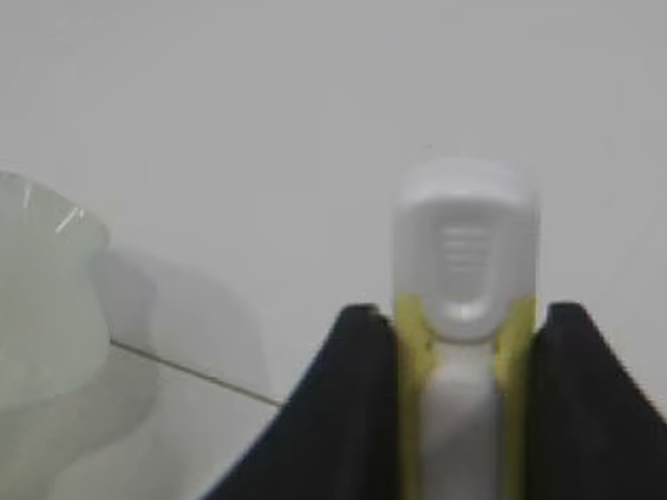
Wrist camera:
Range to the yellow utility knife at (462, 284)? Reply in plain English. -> The photo places the yellow utility knife at (462, 284) at a depth of 11.1cm.
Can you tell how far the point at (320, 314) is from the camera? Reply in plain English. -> The depth of the point at (320, 314) is 42.5cm.
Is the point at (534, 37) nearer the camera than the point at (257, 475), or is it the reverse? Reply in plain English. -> Depth-wise, of the point at (534, 37) and the point at (257, 475), the nearer is the point at (257, 475).
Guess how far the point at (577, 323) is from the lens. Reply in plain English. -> The estimated depth of the point at (577, 323) from the camera is 10.9cm.
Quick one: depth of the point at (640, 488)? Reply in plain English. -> The camera depth at the point at (640, 488) is 8.0cm.
